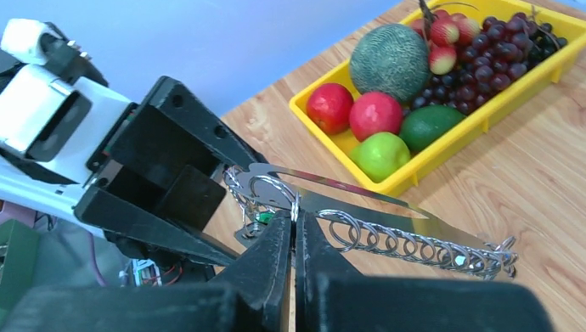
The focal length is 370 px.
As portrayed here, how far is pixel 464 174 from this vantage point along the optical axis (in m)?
0.488

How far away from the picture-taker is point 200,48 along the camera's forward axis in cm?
70.6

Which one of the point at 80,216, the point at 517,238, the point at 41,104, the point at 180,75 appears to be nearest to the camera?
the point at 41,104

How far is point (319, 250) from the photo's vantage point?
9.8 cm

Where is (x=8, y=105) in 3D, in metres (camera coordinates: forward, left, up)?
(0.168, 0.132, 0.028)

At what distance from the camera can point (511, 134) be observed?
0.498 metres

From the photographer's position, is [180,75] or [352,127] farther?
[180,75]

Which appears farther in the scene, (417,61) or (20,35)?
(417,61)

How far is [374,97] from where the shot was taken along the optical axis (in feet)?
1.711

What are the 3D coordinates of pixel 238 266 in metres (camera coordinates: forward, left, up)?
(0.088, 0.013, -0.025)

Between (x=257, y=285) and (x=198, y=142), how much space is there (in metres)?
0.189

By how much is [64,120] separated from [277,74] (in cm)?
64.5

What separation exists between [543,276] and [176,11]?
0.670 meters

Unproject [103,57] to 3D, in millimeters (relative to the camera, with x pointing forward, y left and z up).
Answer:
(646, 335, 192)

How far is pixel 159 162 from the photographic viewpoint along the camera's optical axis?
23.5cm

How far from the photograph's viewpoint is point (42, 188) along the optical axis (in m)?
0.442

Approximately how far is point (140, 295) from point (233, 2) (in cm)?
72.2

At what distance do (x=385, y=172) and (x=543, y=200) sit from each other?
7.44 inches

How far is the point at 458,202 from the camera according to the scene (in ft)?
1.537

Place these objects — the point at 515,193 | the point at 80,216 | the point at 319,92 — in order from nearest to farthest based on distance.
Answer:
the point at 80,216, the point at 515,193, the point at 319,92

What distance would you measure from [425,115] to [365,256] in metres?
0.204

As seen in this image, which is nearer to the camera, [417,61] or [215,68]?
[417,61]

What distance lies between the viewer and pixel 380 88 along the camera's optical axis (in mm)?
533
